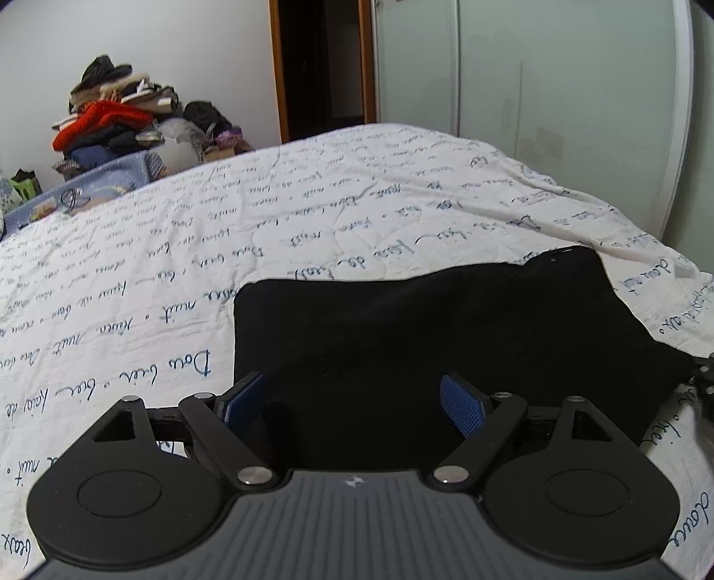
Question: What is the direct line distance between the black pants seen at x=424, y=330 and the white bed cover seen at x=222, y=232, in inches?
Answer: Around 11.0 in.

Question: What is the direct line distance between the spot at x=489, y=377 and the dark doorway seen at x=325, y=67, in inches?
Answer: Around 170.8 in.

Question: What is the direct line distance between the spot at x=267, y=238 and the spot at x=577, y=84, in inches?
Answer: Around 28.7 in.

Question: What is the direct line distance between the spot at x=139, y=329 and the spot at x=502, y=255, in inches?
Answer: Around 13.4 in.

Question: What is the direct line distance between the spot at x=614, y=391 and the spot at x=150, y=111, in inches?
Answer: Around 102.7 in.

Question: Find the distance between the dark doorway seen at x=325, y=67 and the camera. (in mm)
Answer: Around 3386 mm.

